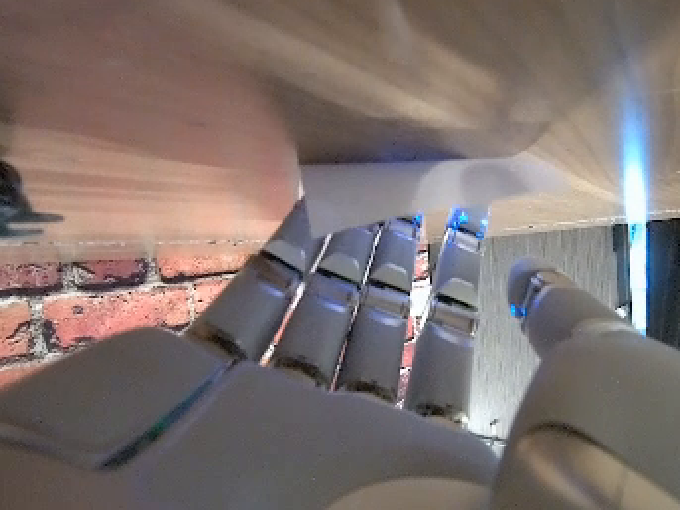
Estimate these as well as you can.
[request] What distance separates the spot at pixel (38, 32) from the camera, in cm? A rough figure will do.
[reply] ~7 centimetres
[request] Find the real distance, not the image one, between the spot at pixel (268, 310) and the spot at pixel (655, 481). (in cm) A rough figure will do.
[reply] ~8 centimetres
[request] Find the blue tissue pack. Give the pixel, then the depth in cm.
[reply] can't see any blue tissue pack
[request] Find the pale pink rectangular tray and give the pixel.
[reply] not in the image
